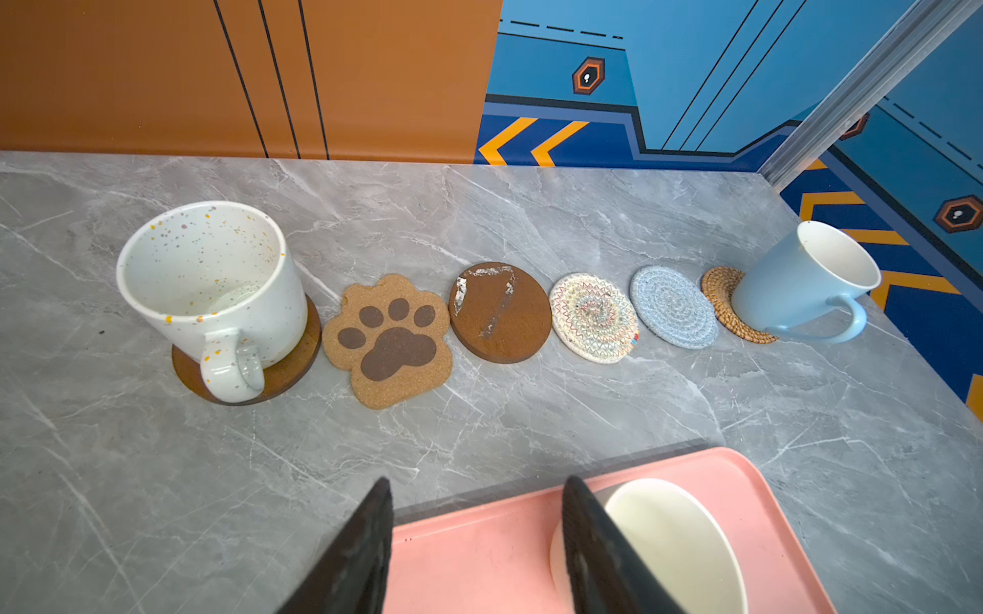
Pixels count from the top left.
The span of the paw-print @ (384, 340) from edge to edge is 11.3 centimetres.
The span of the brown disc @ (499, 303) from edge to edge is 10.7 centimetres.
